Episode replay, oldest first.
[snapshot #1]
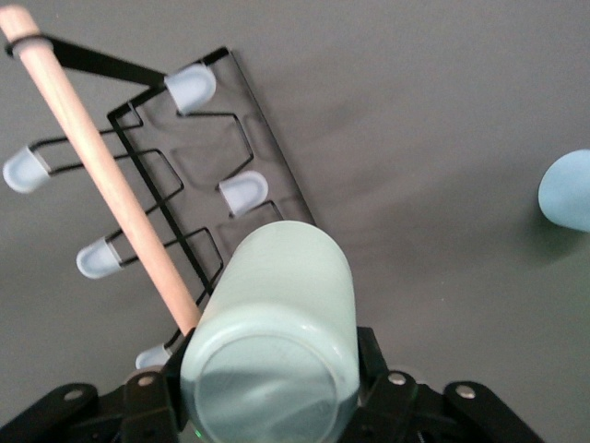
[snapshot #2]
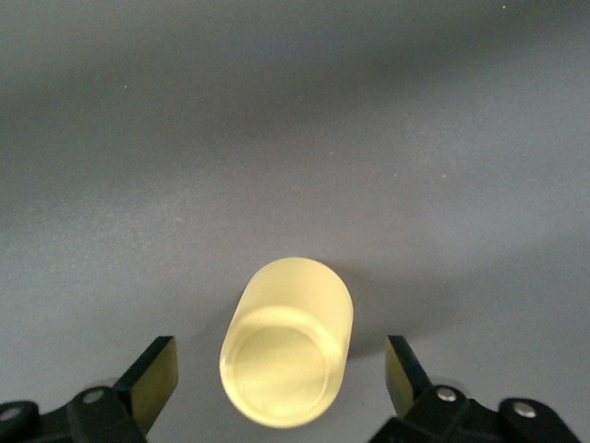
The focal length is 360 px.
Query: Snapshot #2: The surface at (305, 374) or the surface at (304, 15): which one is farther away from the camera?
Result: The surface at (304, 15).
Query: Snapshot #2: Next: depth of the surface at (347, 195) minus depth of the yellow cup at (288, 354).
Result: Approx. 0.077 m.
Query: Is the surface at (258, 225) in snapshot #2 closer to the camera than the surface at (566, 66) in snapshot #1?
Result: Yes.
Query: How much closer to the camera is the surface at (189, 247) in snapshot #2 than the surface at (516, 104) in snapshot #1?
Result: 0.088 m.
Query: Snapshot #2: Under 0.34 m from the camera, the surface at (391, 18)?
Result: Yes.
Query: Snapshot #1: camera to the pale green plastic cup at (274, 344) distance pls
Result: Approx. 0.116 m.
